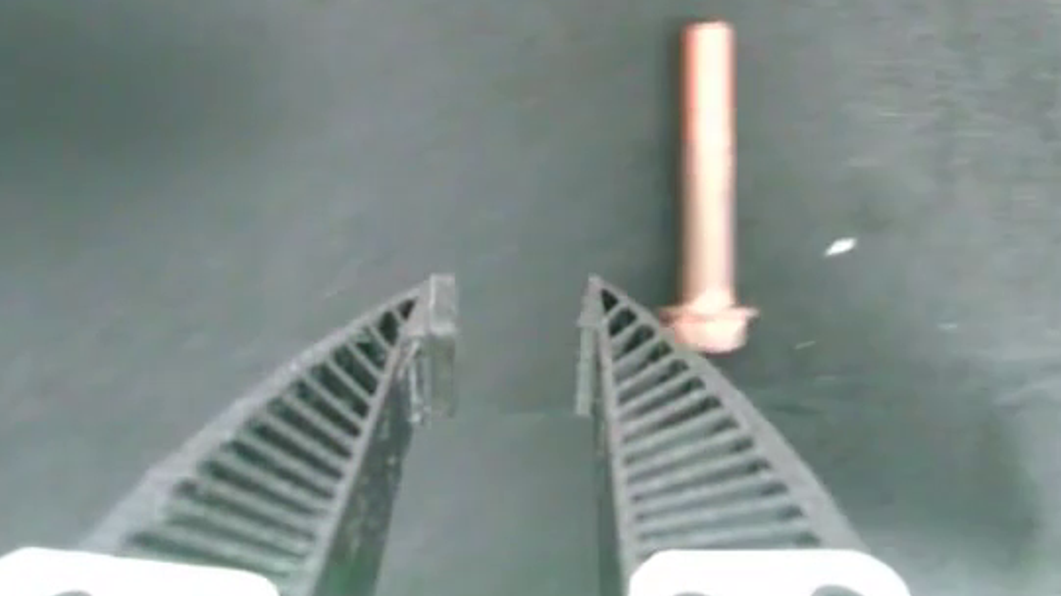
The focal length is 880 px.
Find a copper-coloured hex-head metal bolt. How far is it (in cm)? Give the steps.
Position in the image: (710, 324)
Endpoints: (707, 349), (730, 31)
Span in the image = sqrt((730 - 707)^2 + (349 - 31)^2) = 319 px
True span ≈ 7.4 cm
Distance = focal length * true span / span in the image = 880 * 7.4 / 319 = 20.4 cm
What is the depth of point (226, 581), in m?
0.075
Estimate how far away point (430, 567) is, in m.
0.200
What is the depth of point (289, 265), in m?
0.201
